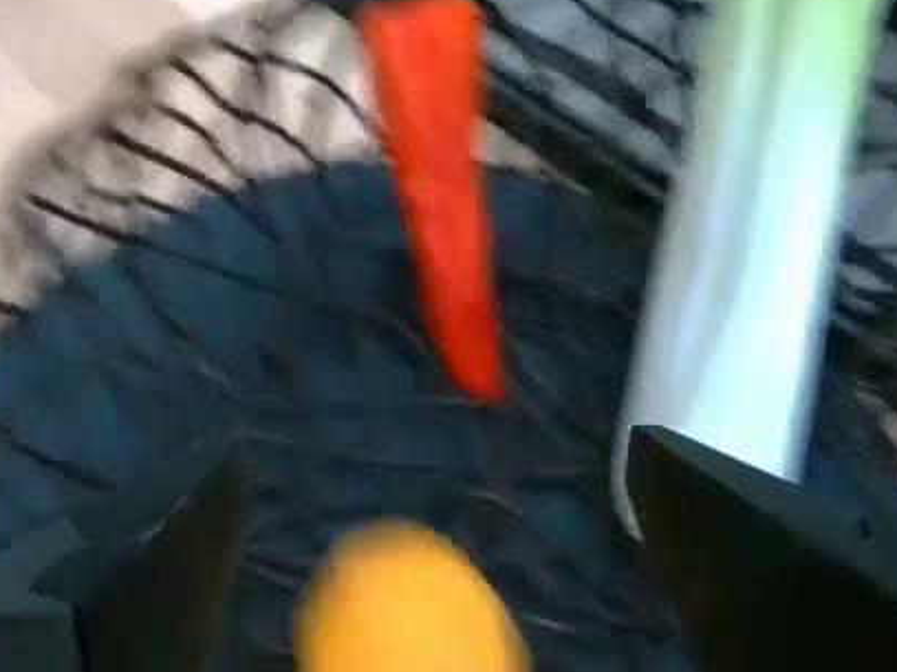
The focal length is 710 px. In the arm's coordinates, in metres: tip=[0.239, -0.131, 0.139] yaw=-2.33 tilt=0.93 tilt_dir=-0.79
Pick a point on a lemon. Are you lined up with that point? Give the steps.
Lemon: at (408, 635)
Where the gripper would land if lowered vertically: (394, 591)
Gap right in the image ~ 0.003 m
Gap up in the image ~ -0.011 m
Image right, in the arm's axes = (cos(yaw), sin(yaw)) = (cos(-2.33), sin(-2.33)) = (-0.688, -0.725)
Image up, in the arm's axes = (-sin(yaw), cos(yaw)) = (0.725, -0.688)
Move = gap right * image right + gap up * image up = 0.003 * (-0.688, -0.725) + (-0.011) * (0.725, -0.688) = (-0.010, 0.005) m
Goal = tip + move = (0.239, -0.131) + (-0.010, 0.005) = (0.229, -0.126) m
Length of the move = sqrt((-0.010)**2 + 0.005**2) = 0.011 m
Lined up (within 0.02 m)? 0.011 < 0.02, so yes
